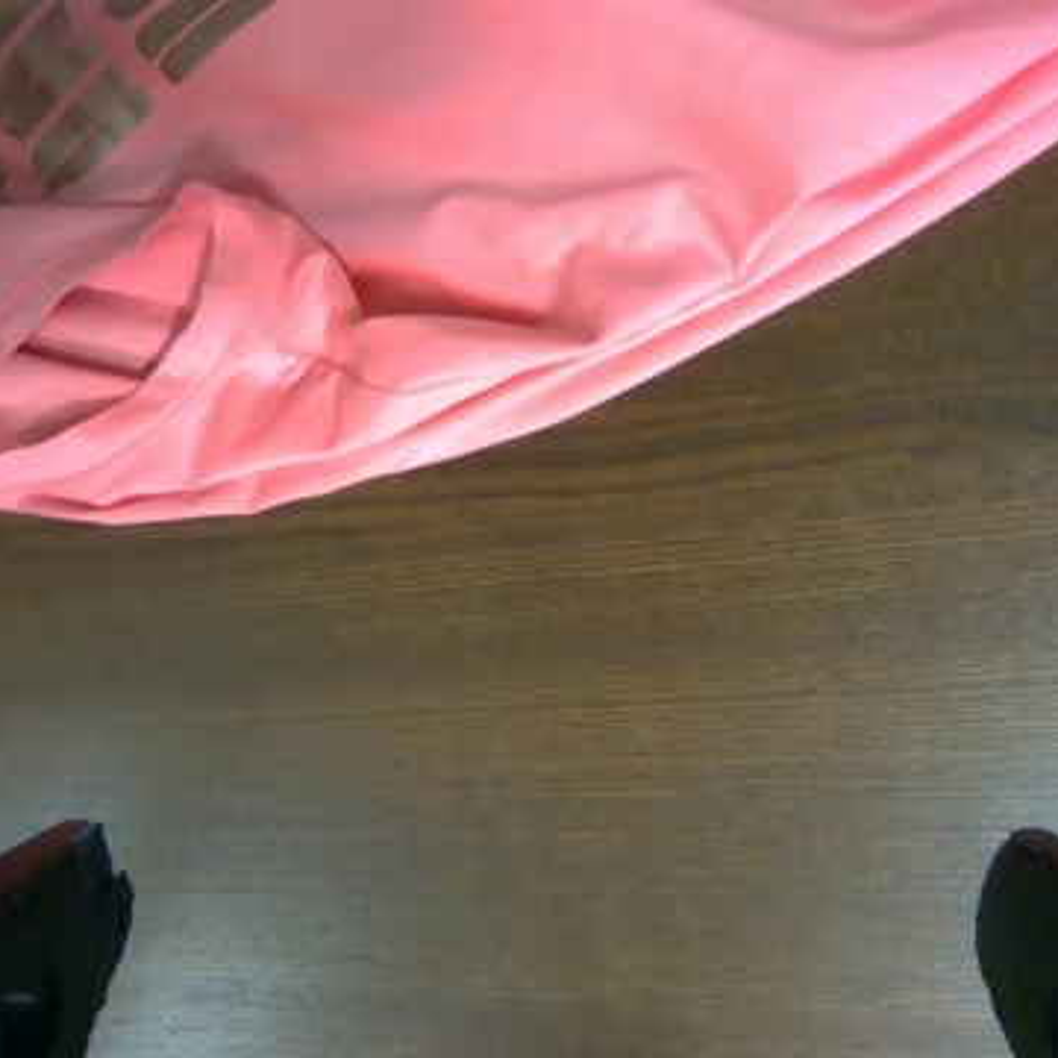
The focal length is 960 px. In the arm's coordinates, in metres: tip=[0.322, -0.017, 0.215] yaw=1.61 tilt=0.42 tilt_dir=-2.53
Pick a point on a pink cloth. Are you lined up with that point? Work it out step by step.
Pink cloth: pixel (274, 245)
Spot straight below the gripper: (716, 583)
Error right in the picture ≈ -0.138 m
Error up in the picture ≈ 0.108 m
Picture right, in the arm's axes = (cos(yaw), sin(yaw)) = (cos(1.61), sin(1.61)) = (-0.039, 0.999)
Picture up, in the arm's axes = (-sin(yaw), cos(yaw)) = (-0.999, -0.039)
Move = error right · picture right + error up · picture up = -0.138 · (-0.039, 0.999) + 0.108 · (-0.999, -0.039) = (-0.103, -0.142) m
Goal = tip + move = (0.322, -0.017) + (-0.103, -0.142) = (0.219, -0.159) m
Distance to move = √((-0.103)² + (-0.142)²) = 0.175 m
Lined up (within 0.02 m)? 0.175 ≥ 0.02, so no
